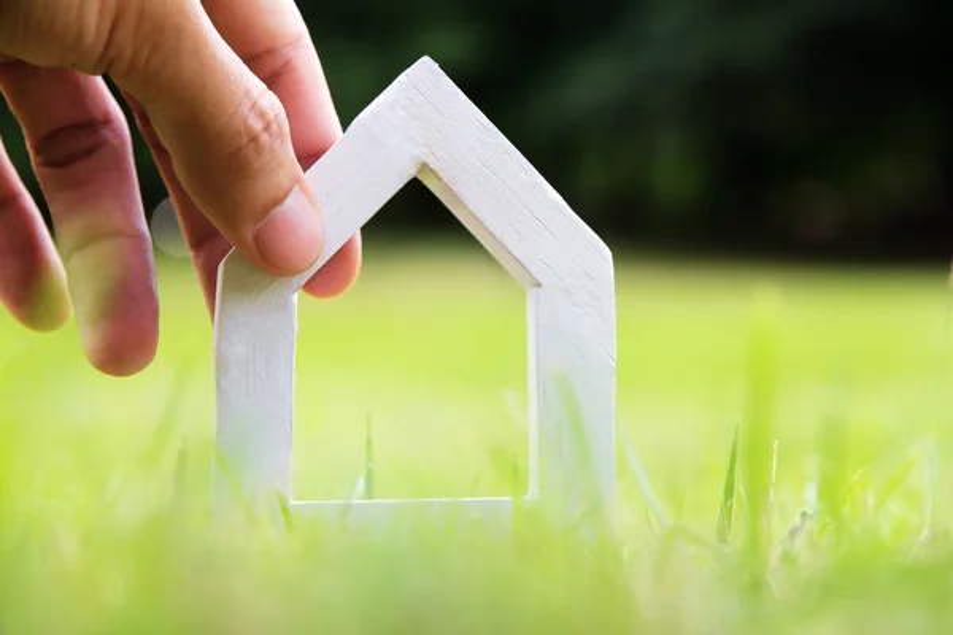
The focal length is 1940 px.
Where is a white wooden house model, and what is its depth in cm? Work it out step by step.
Pixel: (504, 229)
Edges: (215, 330), (612, 270)
Apparent size = √((612 − 215)² + (330 − 270)²) = 402 px
Real size ≈ 7.3 cm
Depth = focal length × real size / apparent size = 1940 × 7.3 / 402 = 35.2 cm
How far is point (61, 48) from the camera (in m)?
0.372
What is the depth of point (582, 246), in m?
0.357
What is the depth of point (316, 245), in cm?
34.9
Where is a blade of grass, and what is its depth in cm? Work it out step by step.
Pixel: (760, 424)
Edges: (756, 577), (769, 288)
Apparent size = √((769 − 756)² + (577 − 288)²) = 289 px
Real size ≈ 4.7 cm
Depth = focal length × real size / apparent size = 1940 × 4.7 / 289 = 31.6 cm
